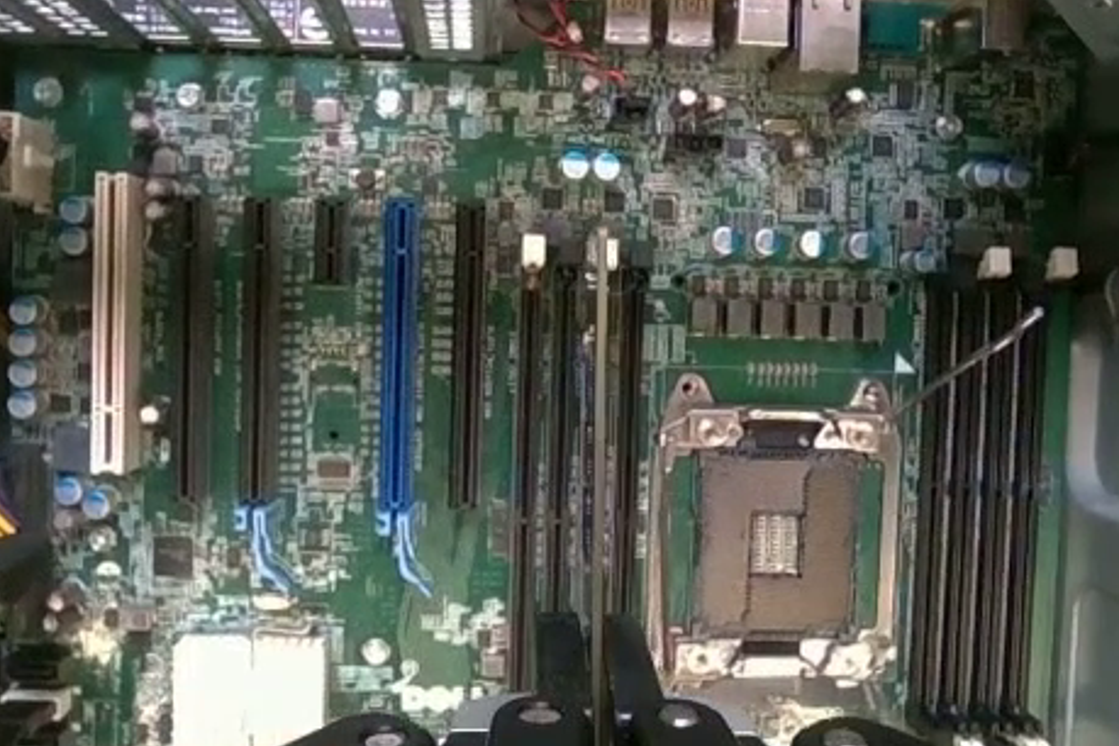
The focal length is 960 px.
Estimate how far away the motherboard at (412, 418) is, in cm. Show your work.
Actual size ~ 32.1 cm
Edges: (14, 442), (1063, 381)
Apparent size = sqrt((1063 - 14)**2 + (442 - 381)**2) = 1051 px
Depth = focal length * actual size / apparent size = 960 * 32.1 / 1051 = 29.3 cm
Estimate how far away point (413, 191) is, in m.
0.288
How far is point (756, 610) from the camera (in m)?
0.294
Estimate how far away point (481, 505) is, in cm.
29.2
